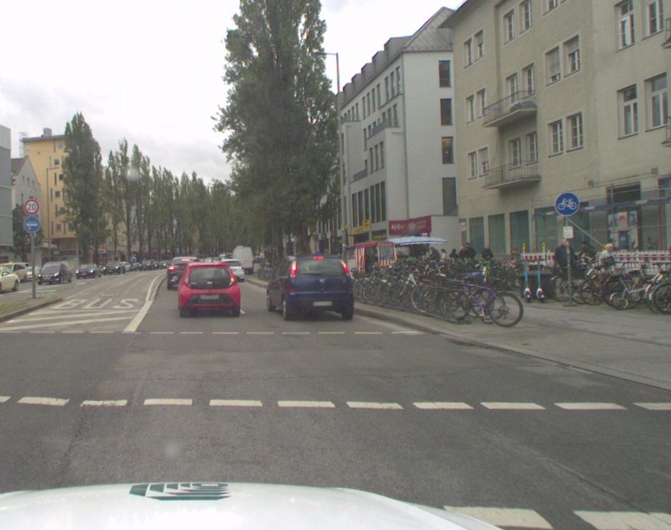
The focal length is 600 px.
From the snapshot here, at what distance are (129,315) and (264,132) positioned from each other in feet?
114

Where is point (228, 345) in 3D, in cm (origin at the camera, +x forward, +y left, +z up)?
(1050, 195, -140)

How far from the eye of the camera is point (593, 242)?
30.7 meters

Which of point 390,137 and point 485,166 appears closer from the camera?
point 485,166

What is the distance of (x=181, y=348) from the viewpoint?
32.3ft

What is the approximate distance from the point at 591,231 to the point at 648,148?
4.18 meters

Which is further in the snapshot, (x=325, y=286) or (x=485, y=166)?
(x=485, y=166)

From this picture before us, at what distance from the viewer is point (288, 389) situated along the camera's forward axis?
7147mm

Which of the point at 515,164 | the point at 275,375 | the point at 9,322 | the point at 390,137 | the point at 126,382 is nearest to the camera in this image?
the point at 126,382

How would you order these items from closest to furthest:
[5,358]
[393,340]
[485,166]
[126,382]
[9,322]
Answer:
[126,382]
[5,358]
[393,340]
[9,322]
[485,166]

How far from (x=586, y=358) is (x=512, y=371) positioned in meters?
1.51

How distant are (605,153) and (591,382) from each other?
90.8ft

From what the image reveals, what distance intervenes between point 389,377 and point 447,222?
45.2 meters

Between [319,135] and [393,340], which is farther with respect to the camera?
[319,135]

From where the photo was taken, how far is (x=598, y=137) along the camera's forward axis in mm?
33597

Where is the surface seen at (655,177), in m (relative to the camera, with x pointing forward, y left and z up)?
(30.37, -12.92, 3.74)

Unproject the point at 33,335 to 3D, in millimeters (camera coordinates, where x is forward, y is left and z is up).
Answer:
(11232, 6187, -1472)

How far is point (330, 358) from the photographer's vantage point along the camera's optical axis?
9.30 metres

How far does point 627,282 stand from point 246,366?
1164 cm

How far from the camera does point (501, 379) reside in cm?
812

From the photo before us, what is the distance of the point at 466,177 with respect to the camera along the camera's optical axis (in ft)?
154

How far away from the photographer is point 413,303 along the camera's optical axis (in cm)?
1530

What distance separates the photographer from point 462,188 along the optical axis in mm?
47425
